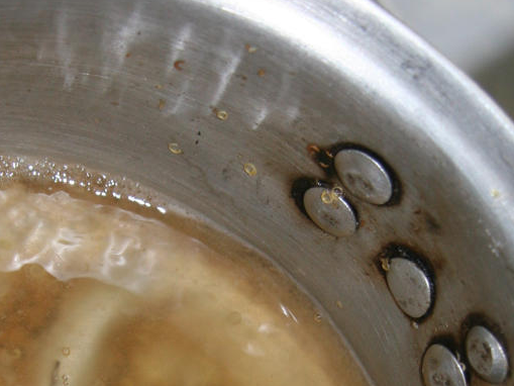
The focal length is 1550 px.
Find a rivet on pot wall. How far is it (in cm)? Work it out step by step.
Position in the image: (409, 281)
Opposite edges: (393, 247), (424, 316)
Size in pixels = √((424 − 393)² + (316 − 247)²) = 76 px
Actual size ≈ 1.1 cm
Distance = focal length × actual size / size in pixels = 1550 × 1.1 / 76 = 22.4 cm
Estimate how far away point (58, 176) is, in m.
0.250
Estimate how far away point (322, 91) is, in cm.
20.7
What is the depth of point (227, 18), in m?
0.204
